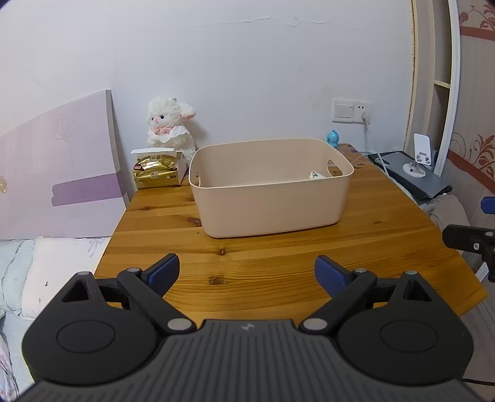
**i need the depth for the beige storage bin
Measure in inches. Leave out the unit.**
14.3

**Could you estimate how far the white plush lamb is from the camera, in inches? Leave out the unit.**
25.4

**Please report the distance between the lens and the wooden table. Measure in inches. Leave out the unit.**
15.2

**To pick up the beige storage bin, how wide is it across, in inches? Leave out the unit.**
10.6

